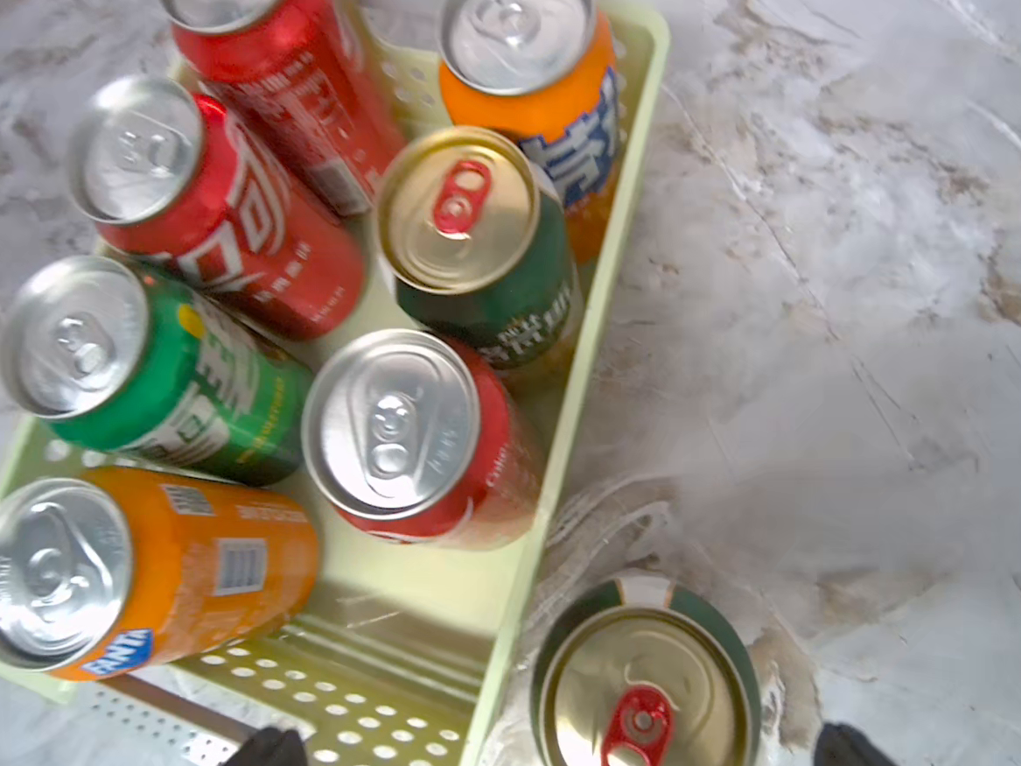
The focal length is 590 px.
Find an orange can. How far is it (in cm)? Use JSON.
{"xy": [527, 75], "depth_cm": 19.6}
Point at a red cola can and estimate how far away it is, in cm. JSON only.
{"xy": [183, 192], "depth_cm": 20.4}
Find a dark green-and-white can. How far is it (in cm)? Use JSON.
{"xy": [644, 684], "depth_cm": 15.9}
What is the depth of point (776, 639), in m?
0.258
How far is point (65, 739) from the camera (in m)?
0.293
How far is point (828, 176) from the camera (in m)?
0.295
